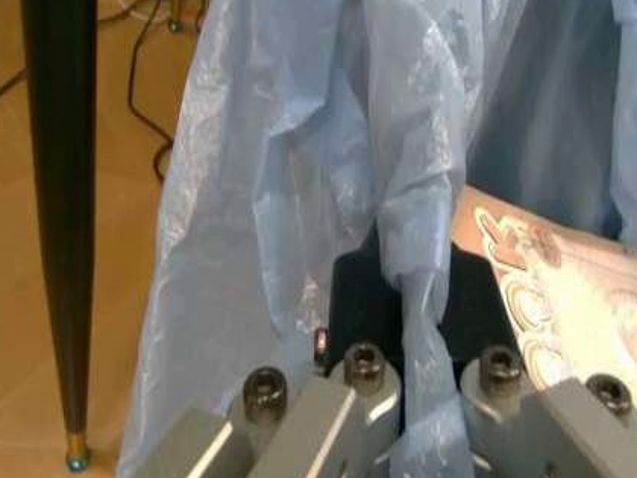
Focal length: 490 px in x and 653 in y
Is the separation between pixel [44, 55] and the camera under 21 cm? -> no
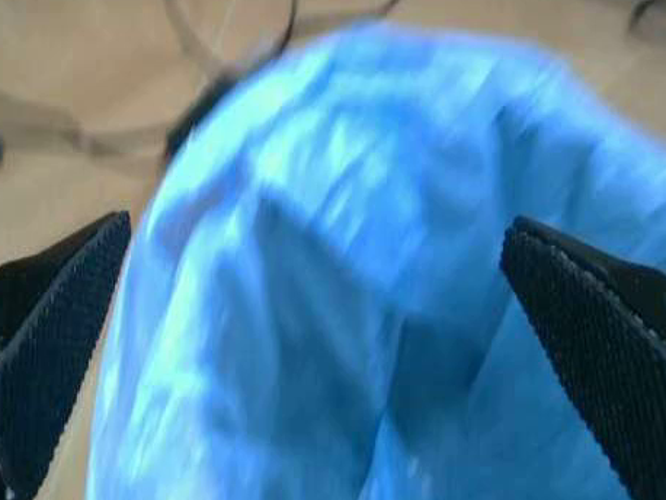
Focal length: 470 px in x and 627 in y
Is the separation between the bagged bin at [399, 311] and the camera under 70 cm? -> yes
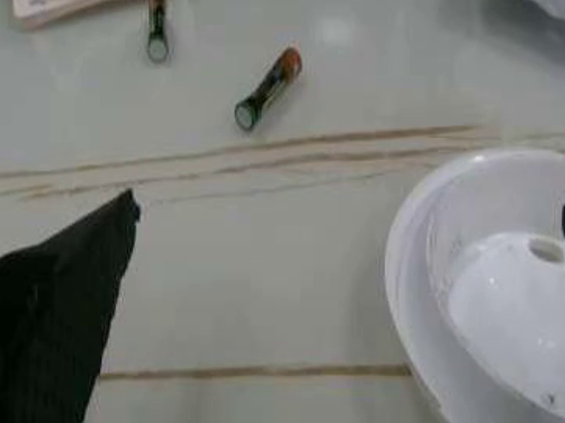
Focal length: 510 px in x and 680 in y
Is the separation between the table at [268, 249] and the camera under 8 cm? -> no
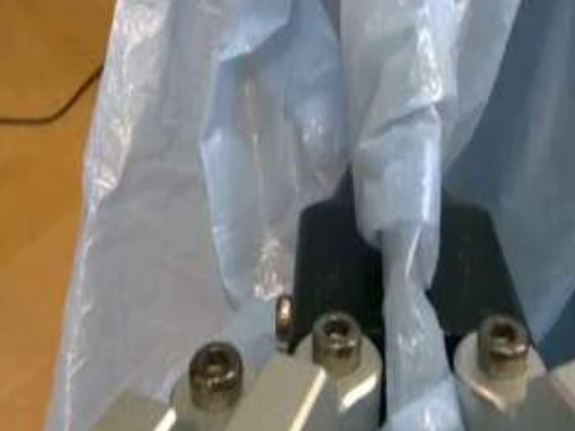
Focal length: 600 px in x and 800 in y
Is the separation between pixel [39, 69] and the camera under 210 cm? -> yes
